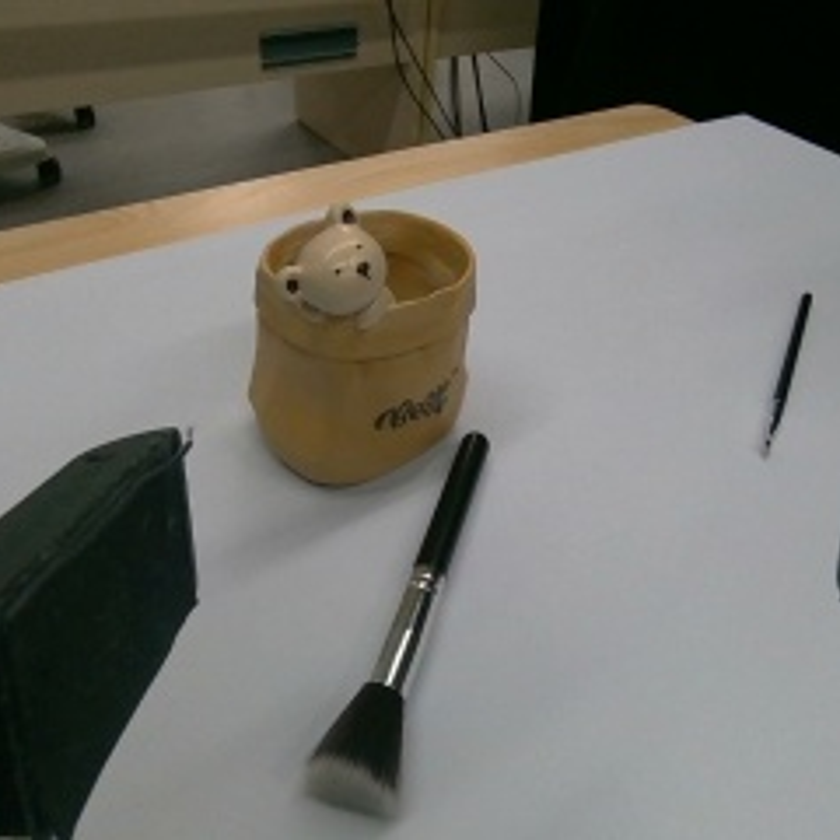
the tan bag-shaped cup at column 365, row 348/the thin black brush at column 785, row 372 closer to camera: tan bag-shaped cup
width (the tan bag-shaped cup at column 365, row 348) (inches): 2.9
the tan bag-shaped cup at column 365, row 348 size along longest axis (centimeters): 10.5
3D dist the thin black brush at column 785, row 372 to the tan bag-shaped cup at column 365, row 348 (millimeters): 226
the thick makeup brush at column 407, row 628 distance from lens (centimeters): 23.5
